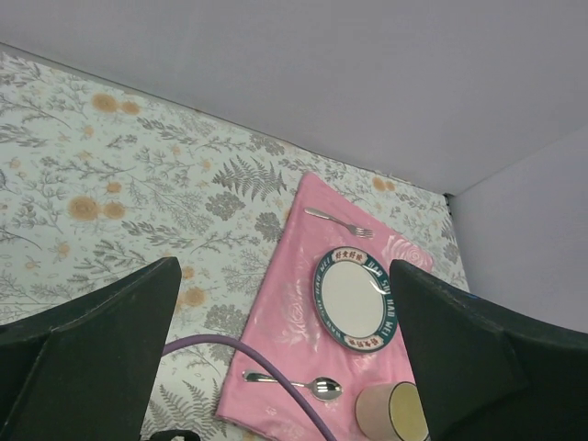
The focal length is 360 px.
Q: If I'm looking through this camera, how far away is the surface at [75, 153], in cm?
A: Approximately 54.4 centimeters.
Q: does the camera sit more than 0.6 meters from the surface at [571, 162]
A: yes
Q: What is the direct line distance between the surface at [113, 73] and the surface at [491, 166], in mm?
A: Just about 890 millimeters.
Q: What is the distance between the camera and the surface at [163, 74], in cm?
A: The surface at [163, 74] sits about 64.3 centimeters away.
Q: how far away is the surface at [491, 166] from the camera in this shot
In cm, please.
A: The depth is 92.1 centimeters.
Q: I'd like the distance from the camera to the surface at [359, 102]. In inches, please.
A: It's roughly 28.2 inches from the lens.
